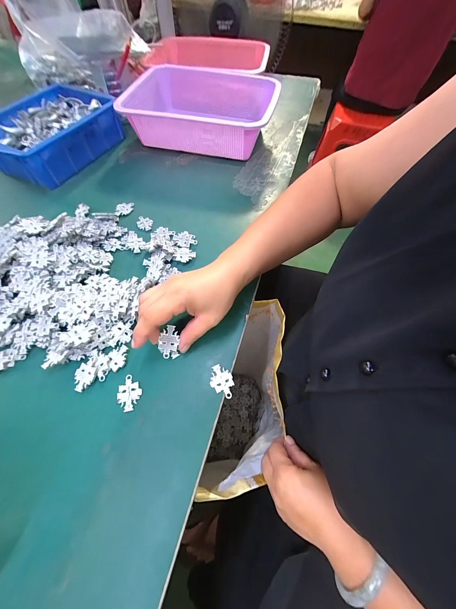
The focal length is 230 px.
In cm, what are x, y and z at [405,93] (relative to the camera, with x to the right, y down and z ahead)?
(85.4, -102.0, 112.0)

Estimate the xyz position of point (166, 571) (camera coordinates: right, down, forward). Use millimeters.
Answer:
(-51, 220, 194)

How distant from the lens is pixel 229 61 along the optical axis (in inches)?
26.67

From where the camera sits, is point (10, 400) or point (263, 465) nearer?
point (10, 400)

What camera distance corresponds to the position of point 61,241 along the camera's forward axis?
1.098 ft

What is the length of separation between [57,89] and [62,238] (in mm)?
400

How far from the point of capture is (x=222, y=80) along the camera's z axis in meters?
0.510

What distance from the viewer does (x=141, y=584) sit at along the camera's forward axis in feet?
0.627

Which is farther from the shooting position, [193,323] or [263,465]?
[263,465]

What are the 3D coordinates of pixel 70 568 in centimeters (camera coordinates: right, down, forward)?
(-13.3, 22.2, 19.7)

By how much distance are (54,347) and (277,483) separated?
304 millimetres

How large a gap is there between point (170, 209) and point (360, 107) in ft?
4.258

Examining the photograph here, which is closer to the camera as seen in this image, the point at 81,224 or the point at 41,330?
the point at 41,330

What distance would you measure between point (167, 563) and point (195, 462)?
2.83 inches

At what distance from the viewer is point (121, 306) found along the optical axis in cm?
29.1

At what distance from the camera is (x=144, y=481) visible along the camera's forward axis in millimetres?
228

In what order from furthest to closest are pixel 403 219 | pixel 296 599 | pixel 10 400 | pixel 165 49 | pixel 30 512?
pixel 165 49 > pixel 296 599 > pixel 10 400 > pixel 30 512 > pixel 403 219

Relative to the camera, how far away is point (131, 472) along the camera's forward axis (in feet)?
0.761

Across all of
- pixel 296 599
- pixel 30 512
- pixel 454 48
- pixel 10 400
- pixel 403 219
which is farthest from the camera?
pixel 454 48

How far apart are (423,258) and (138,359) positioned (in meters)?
0.285

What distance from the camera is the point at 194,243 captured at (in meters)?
0.368

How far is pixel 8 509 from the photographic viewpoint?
215mm

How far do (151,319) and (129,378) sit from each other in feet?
0.287
